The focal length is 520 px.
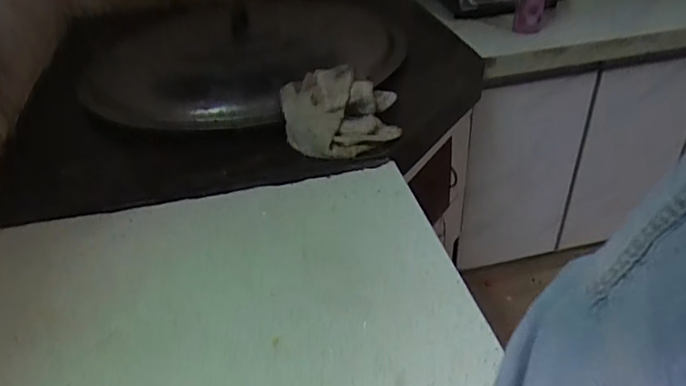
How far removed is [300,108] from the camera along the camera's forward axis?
904 mm

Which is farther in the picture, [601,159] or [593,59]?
[601,159]

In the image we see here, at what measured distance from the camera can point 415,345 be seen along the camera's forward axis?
22.83 inches

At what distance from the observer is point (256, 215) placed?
787 millimetres

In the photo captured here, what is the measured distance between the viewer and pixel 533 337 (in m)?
0.246

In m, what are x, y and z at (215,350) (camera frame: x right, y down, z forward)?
(-0.149, 0.184, 0.607)

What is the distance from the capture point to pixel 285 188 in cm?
83.1

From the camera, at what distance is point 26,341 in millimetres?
643

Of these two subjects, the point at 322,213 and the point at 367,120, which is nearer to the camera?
the point at 322,213

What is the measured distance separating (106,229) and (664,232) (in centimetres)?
77.0

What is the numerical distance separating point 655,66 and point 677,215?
1.424 m

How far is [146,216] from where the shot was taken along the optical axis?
79.9cm

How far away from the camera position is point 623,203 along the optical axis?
1.642 meters

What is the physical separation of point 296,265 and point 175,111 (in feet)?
1.477

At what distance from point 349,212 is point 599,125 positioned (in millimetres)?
959

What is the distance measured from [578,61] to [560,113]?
0.453 ft

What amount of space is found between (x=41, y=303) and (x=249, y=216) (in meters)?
0.299

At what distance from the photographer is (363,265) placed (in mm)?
688

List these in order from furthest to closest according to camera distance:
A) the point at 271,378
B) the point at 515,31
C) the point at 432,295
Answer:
the point at 515,31 → the point at 432,295 → the point at 271,378

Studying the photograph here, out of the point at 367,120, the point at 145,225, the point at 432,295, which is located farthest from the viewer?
the point at 367,120

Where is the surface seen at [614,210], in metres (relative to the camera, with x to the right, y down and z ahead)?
(0.857, 0.056, 1.640)

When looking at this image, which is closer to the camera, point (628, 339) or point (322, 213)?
point (628, 339)

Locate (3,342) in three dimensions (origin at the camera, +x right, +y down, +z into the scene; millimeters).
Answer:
(-424, 187, 648)
